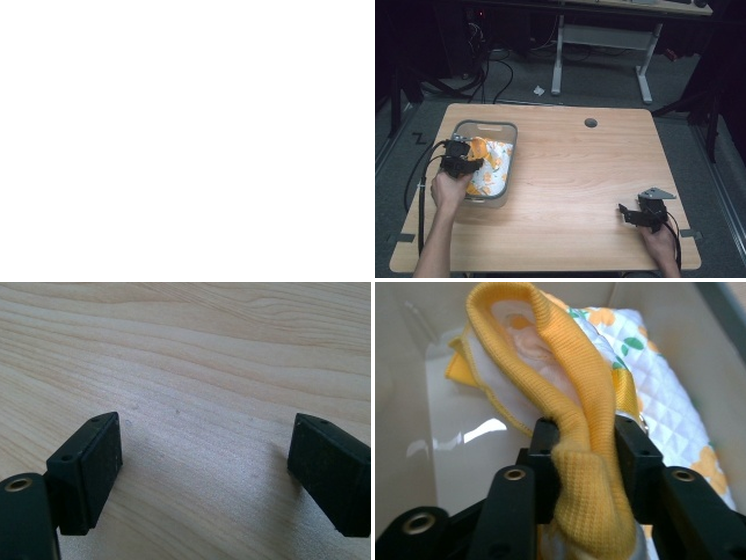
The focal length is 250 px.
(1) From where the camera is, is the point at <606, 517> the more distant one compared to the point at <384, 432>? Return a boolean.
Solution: False
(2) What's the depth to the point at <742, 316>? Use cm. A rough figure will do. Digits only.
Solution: 12
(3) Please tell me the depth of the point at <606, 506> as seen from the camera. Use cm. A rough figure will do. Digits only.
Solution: 7
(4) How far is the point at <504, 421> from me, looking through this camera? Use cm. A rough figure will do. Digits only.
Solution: 19
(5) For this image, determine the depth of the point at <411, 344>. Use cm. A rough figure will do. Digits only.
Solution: 18
